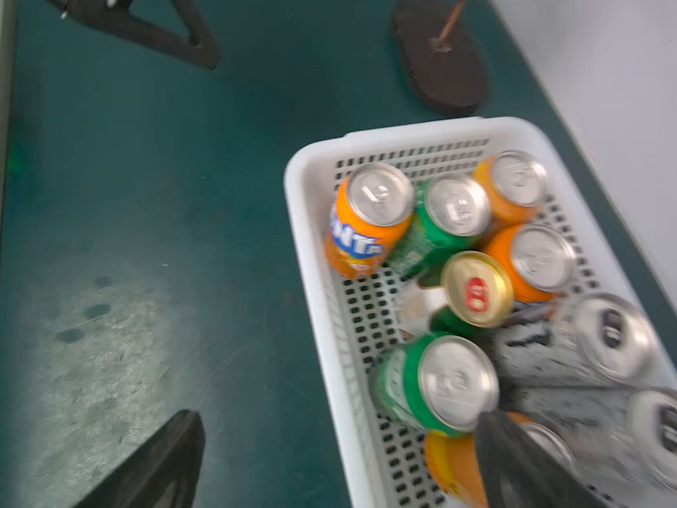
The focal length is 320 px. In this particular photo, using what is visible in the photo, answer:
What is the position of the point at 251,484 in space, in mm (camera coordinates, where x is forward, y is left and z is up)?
(277, 75, -186)

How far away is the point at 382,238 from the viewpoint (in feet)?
0.826

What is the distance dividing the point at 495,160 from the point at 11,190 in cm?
48.6

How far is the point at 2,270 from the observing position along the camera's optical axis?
300mm

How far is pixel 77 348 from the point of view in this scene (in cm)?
28.9

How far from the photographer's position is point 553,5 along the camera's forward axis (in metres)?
0.516

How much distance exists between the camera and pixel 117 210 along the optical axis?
0.338m

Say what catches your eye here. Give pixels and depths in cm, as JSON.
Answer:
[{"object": "gold-topped can", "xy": [478, 288], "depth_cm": 23.9}, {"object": "orange can", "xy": [365, 219], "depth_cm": 24.3}]

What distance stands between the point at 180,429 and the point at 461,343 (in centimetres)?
18.6

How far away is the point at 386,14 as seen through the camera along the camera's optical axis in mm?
525

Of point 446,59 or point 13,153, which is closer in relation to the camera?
point 13,153

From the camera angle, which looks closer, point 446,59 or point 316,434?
point 316,434

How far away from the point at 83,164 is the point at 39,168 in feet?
0.144

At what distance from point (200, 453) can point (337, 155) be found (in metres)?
0.229

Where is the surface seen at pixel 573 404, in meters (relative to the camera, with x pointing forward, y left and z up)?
(0.236, -0.171, -0.102)

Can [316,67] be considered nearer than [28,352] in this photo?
No

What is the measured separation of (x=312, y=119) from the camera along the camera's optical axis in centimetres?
42.4

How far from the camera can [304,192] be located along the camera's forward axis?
26.2 cm
